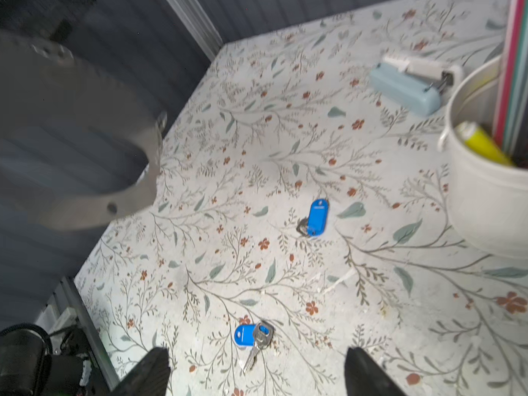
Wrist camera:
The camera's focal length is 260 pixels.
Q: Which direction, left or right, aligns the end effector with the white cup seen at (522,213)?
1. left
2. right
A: 2. right
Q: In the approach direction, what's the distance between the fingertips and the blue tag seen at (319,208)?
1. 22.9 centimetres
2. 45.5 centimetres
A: 1. 22.9 centimetres
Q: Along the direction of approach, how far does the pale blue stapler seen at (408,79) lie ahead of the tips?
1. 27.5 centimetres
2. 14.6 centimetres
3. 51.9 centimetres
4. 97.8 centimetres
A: 1. 27.5 centimetres
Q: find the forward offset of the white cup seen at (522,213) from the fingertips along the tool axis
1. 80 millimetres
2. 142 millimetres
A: 1. 80 millimetres
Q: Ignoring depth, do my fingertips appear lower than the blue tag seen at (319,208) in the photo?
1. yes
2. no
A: 1. yes
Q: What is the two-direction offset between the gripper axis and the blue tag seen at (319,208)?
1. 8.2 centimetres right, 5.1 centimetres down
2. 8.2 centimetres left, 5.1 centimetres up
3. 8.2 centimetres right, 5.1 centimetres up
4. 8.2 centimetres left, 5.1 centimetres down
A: 1. 8.2 centimetres right, 5.1 centimetres down
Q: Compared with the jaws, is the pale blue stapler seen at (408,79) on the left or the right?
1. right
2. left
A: 1. right
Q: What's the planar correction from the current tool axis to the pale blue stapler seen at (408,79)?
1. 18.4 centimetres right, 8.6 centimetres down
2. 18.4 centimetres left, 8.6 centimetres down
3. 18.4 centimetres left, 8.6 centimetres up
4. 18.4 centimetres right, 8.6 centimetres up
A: 4. 18.4 centimetres right, 8.6 centimetres up
